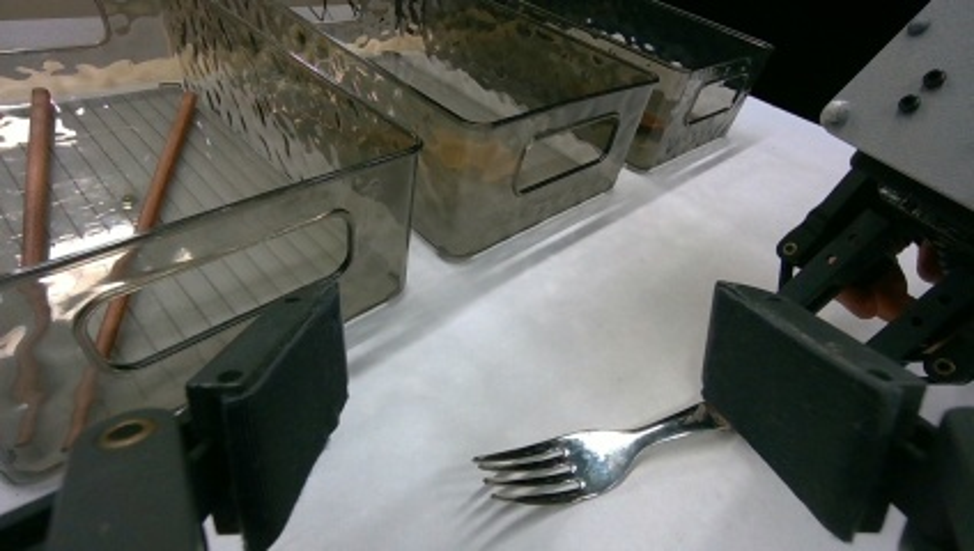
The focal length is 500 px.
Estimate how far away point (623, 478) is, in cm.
18.0
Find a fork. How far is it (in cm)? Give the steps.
Location: (559, 471)
Edges: (598, 429), (612, 487)
Size in pixels = √((612 - 598)² + (487 - 429)²) = 60 px
True size ≈ 2.1 cm
Depth = focal length · true size / size in pixels = 500 · 2.1 / 60 = 17.5 cm
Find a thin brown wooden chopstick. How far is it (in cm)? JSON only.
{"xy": [86, 389], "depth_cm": 14.0}
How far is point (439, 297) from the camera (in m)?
0.236
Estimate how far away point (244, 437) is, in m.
0.065
